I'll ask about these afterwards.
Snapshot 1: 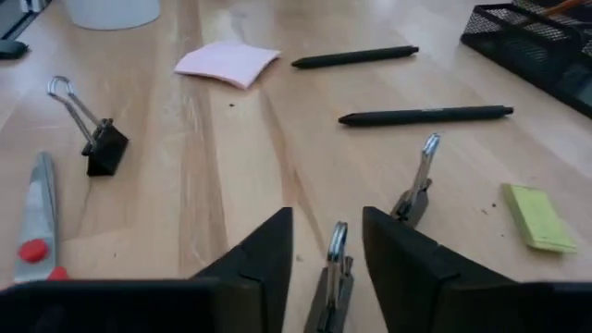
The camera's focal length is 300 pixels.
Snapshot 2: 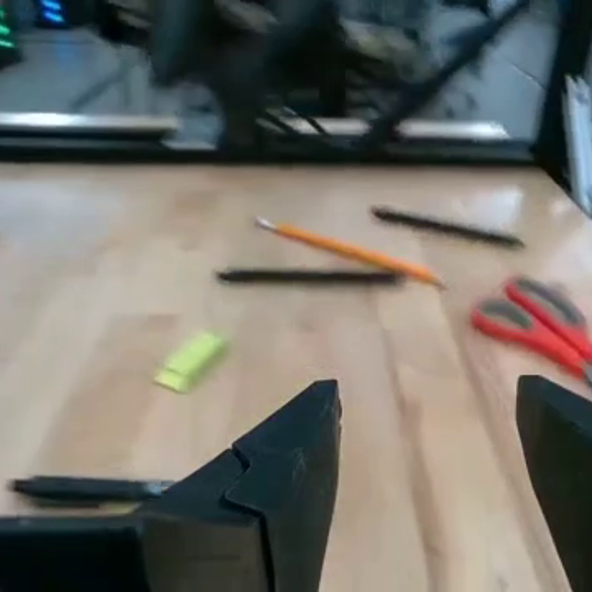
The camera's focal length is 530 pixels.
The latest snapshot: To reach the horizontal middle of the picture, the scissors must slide left.
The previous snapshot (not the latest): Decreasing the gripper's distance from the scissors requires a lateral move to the left.
